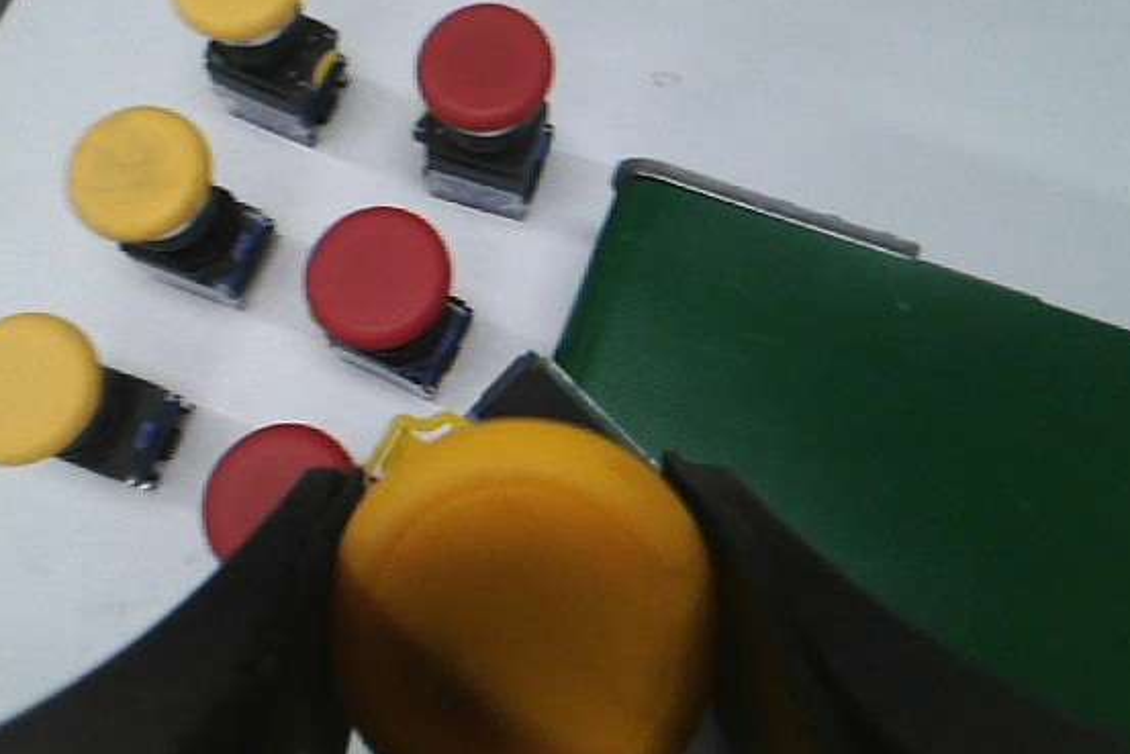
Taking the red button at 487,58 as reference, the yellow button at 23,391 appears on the left side in the photo.
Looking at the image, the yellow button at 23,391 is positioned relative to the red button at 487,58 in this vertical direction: down.
